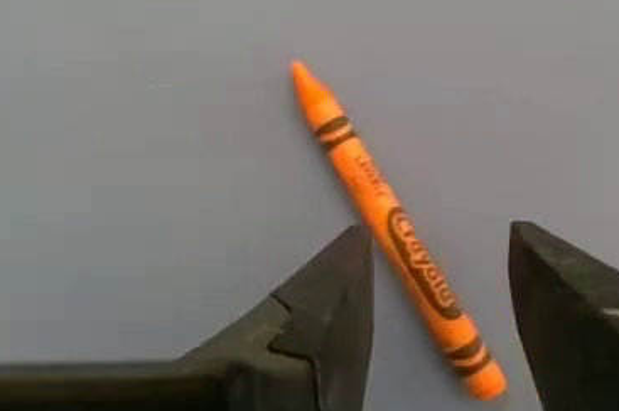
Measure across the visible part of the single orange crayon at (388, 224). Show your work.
Real span ≈ 9.1 cm
Opposite edges: (291, 65), (493, 397)
Span in pixels = √((493 - 291)² + (397 - 65)²) = 389 px
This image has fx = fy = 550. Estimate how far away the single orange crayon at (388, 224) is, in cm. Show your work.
Depth = focal length × real span / span in pixels = 550 × 9.1 / 389 = 12.9 cm
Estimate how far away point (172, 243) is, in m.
0.12
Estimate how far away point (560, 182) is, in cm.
14.5
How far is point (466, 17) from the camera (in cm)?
15.4
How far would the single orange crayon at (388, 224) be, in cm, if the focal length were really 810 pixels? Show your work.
Depth = focal length × real span / span in pixels = 810 × 9.1 / 389 = 18.9 cm
